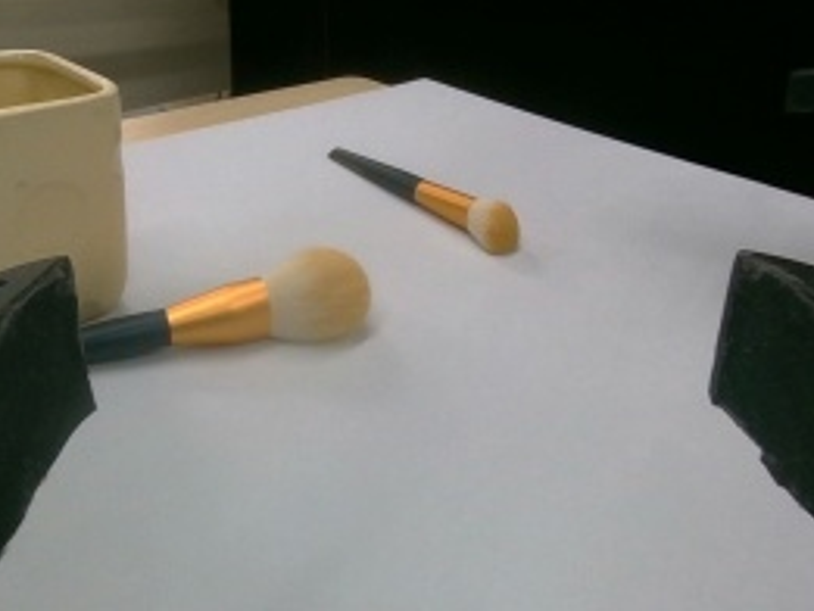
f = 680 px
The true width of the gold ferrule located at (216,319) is 0.022 meters.
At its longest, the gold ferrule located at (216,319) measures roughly 0.045 meters.
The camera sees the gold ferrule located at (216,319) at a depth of 0.301 meters.
